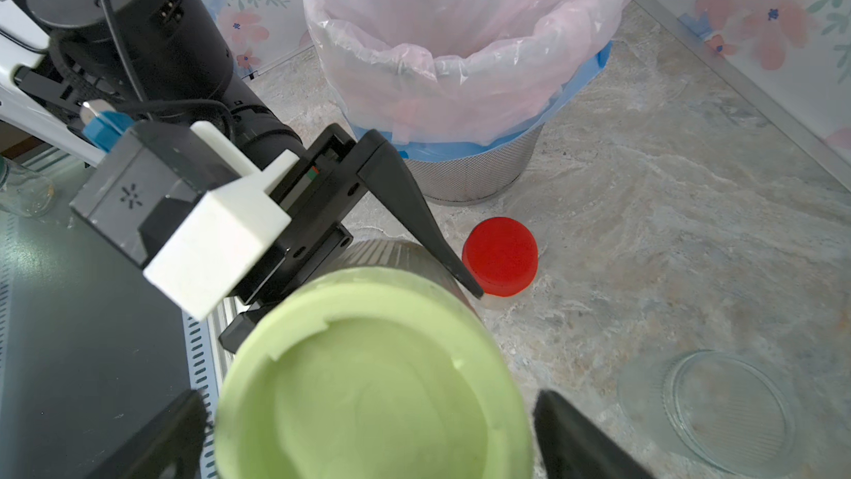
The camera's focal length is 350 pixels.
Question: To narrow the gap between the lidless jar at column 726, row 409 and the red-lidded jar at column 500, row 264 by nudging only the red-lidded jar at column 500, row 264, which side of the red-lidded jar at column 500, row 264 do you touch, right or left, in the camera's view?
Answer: left

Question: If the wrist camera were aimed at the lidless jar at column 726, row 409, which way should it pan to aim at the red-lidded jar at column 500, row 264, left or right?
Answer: left

